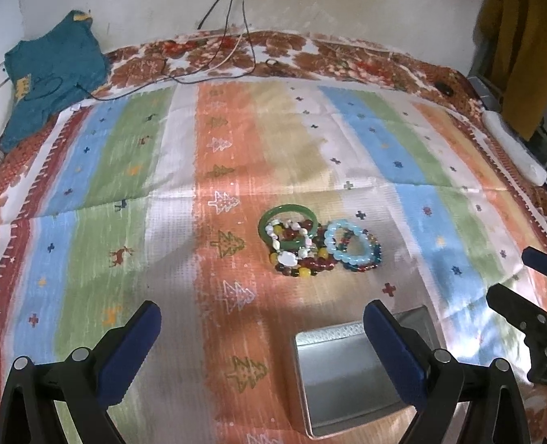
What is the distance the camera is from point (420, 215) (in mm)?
364

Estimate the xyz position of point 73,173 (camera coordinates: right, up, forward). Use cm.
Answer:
(-36.3, 9.5, 34.1)

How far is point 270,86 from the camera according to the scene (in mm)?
569

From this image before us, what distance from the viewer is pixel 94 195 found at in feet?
1.031

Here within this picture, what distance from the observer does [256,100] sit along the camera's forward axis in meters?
0.513

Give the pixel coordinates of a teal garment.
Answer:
(51, 72)

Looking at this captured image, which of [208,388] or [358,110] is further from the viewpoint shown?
[358,110]

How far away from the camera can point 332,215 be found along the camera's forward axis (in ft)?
1.127

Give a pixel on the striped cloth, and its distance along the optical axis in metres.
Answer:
(116, 194), 0.320 metres

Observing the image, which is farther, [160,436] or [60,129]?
[60,129]

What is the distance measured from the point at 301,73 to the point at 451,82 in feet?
2.453

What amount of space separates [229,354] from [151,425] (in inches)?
4.46

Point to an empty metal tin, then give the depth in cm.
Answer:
(343, 376), 21.3 cm

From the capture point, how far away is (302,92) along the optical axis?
565 millimetres

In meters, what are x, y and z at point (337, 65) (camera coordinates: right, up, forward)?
(0.225, 0.540, 0.718)

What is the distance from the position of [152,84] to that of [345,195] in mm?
573

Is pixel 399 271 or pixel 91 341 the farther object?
pixel 399 271

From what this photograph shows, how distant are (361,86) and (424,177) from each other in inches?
16.11

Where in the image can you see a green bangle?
(287, 213)

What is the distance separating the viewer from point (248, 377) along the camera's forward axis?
8.03 inches

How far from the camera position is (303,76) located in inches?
25.41

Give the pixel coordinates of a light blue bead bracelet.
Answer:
(352, 243)
